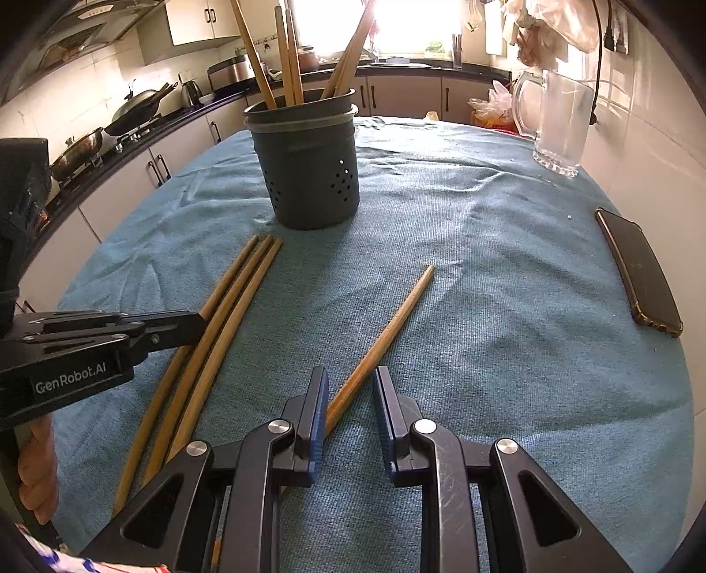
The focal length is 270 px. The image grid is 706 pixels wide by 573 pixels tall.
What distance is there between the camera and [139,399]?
0.425 ft

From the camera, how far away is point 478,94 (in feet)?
2.912

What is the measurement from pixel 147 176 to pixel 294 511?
121.8cm

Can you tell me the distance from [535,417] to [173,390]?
0.662ft

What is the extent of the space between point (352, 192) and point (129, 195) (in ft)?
3.460

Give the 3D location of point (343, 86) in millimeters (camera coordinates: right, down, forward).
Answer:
(-4, -158, 149)

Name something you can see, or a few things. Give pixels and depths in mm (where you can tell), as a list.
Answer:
- glass mug [558, 124]
- dark perforated utensil holder [307, 163]: 163 mm
- single chopstick [388, 322]: 150 mm
- phone [638, 269]

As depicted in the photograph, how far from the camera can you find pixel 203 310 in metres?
0.164

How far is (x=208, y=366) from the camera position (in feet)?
0.446

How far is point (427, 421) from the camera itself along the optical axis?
0.082 meters

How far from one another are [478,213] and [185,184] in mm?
397

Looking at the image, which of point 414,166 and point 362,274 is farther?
point 414,166

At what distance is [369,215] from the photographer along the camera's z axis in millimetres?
215

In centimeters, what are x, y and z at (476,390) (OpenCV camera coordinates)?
(6.3, 4.3, 11.8)

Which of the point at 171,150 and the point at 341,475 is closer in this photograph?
the point at 341,475

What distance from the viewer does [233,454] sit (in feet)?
0.227

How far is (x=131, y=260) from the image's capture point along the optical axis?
227mm

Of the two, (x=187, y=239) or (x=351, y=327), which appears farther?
(x=187, y=239)
